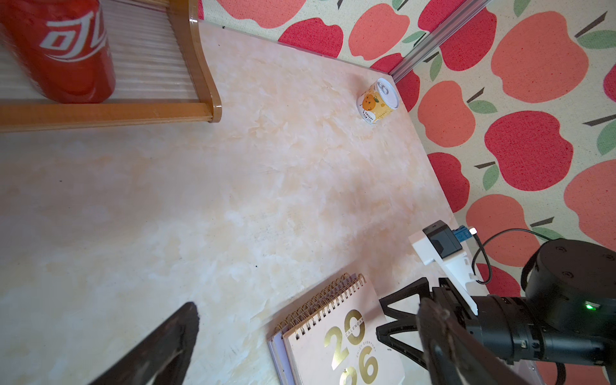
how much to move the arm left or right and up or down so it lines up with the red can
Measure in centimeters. 16.7 centimetres to the left, 11.0 centimetres up
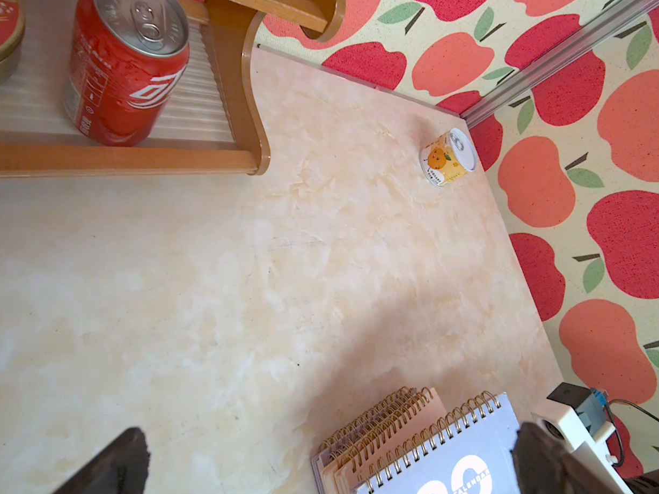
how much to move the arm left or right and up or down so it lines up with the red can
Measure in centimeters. 11.4 centimetres to the left, 8.2 centimetres up
